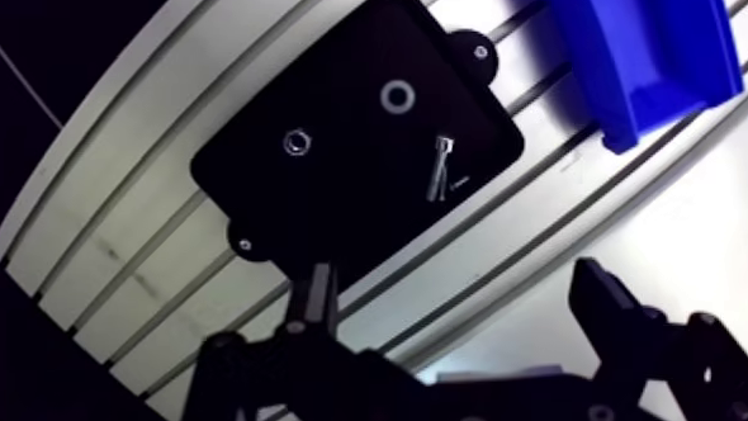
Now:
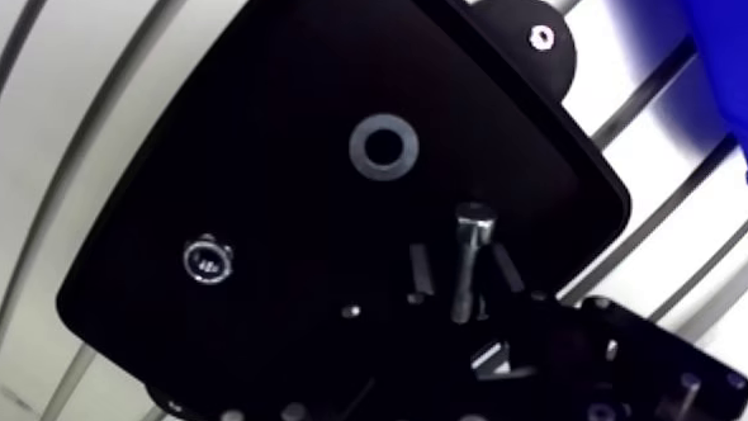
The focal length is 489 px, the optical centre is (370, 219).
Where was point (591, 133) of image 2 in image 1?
[505, 105]
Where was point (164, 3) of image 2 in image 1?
[297, 8]
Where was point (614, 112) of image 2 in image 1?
[521, 97]
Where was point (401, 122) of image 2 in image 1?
[407, 85]
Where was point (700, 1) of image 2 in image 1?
[569, 41]
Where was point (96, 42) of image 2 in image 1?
[256, 20]
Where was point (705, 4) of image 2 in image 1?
[571, 42]
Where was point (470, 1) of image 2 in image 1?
[447, 32]
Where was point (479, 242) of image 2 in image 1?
[446, 150]
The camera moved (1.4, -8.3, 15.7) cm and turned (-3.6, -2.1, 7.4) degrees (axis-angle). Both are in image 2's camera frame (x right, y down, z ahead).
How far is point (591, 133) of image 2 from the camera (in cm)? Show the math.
In image 1: (505, 105)
Lens distortion: too large to triangulate
Depth ≈ 17.4 cm
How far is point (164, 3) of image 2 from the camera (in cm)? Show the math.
In image 1: (297, 8)
Lens distortion: too large to triangulate
Depth ≈ 14.9 cm
